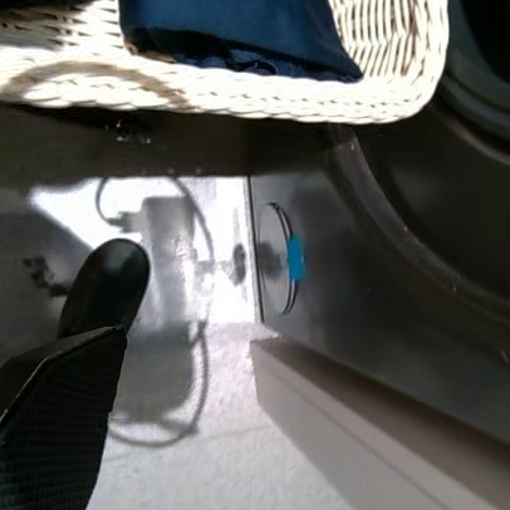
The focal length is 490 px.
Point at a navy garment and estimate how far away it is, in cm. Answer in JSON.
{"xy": [206, 21], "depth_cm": 18.5}
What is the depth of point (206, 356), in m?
0.58
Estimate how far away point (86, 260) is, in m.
0.52
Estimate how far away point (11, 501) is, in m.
0.07
